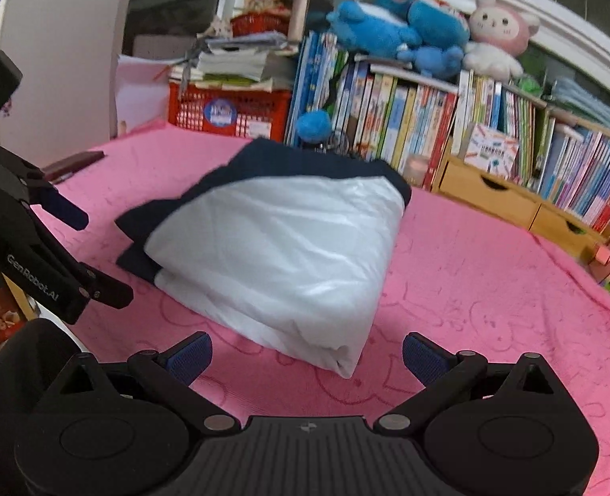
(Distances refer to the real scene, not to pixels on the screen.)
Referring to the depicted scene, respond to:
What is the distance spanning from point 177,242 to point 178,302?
0.048 meters

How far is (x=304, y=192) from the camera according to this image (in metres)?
0.308

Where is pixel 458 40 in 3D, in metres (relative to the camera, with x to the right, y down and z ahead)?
(0.327, -0.453, 0.469)

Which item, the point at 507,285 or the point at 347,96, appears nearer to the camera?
the point at 507,285

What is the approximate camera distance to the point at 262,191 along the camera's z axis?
0.295 m

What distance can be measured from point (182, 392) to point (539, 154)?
763mm

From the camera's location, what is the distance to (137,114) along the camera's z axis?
637 mm

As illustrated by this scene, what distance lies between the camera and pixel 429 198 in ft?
1.815

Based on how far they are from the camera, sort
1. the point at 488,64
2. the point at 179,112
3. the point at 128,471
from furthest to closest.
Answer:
1. the point at 179,112
2. the point at 488,64
3. the point at 128,471

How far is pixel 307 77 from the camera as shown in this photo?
593 millimetres

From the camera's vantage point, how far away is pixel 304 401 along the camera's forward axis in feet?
0.572

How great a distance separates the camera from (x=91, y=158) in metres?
0.453

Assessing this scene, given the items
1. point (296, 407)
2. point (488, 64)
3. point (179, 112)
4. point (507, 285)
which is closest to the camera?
point (296, 407)

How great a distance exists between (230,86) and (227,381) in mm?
595

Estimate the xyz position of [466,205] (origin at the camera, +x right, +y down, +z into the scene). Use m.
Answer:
(0.348, -0.096, 0.575)

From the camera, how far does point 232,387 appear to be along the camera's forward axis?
175mm

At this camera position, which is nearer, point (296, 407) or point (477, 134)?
point (296, 407)

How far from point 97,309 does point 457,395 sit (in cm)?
25.4

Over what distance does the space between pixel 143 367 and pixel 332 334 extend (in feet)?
0.402

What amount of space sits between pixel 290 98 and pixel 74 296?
626mm

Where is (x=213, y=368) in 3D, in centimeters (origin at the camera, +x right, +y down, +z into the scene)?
(-6.2, 8.0, 18.3)

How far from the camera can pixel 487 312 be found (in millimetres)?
280

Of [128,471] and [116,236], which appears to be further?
[116,236]
